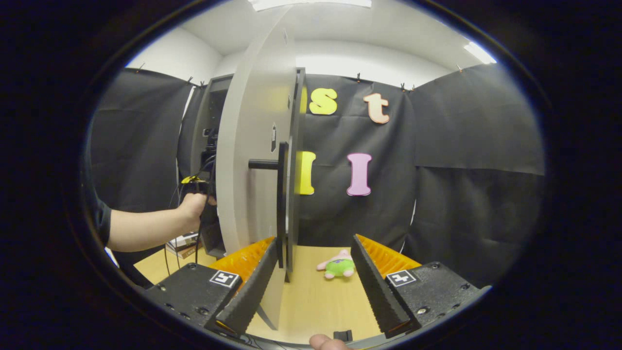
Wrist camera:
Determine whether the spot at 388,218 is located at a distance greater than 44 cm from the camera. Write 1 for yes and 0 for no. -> 1
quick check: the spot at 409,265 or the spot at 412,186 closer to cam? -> The spot at 409,265.
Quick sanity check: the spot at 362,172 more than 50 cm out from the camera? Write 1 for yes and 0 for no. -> 1
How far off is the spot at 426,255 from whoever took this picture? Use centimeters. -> 66.4 cm.
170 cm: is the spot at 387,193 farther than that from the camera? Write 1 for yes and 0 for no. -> 0
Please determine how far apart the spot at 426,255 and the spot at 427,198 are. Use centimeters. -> 42.6 cm.
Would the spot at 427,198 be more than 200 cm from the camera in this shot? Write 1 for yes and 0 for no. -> 0
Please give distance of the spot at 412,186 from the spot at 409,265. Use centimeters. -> 101.0 cm.
